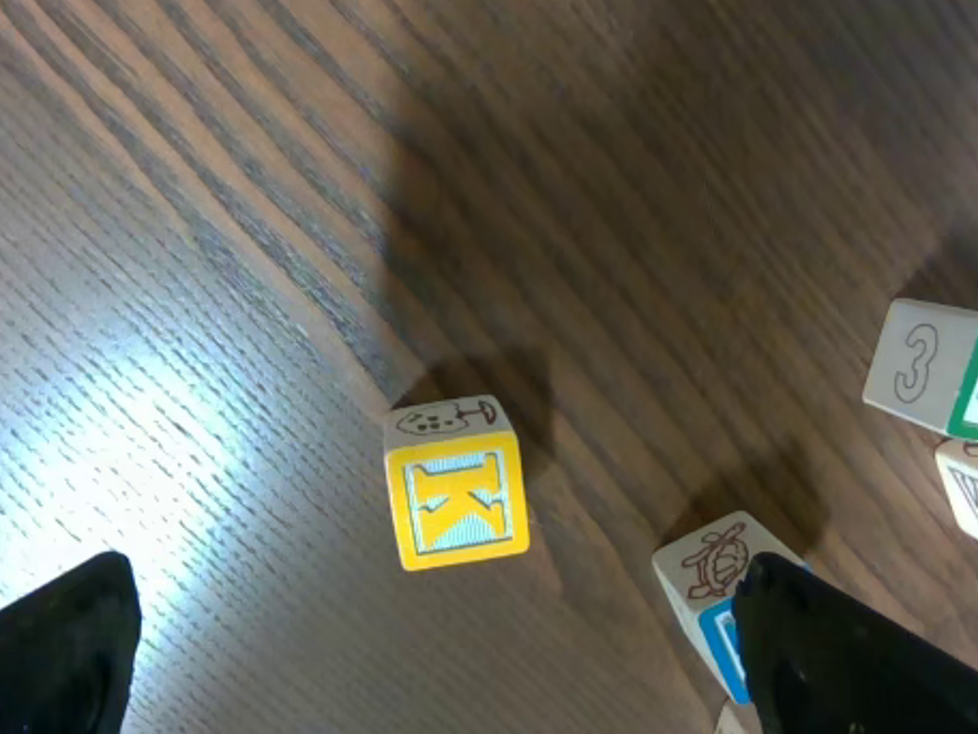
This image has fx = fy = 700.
With the origin at the white cube near column 700, row 563 and x increasing to the right in the image, is the yellow cube near column 453, row 462's x coordinate negative or positive?
negative

To set a sponge in the same half of the image as the wooden cube near column 976, row 372, should the robot put it in the left or right half?
right

After a horizontal flip of the image, would the wooden cube near column 976, row 372 sit on the right side of the yellow cube near column 453, row 462?
no

If the photo were rotated 90 degrees clockwise, which would be further right: the wooden cube near column 976, row 372 or the white cube near column 700, row 563?
the wooden cube

